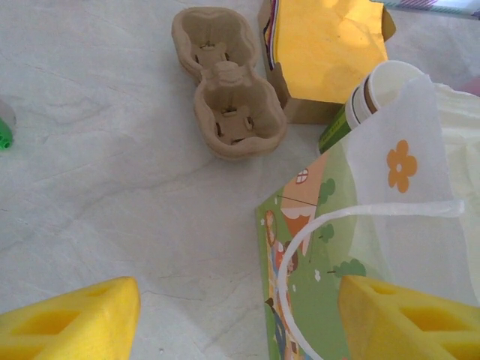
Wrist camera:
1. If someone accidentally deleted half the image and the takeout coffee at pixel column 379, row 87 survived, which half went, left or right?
left
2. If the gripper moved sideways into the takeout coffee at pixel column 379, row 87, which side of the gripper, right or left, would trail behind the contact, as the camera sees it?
left
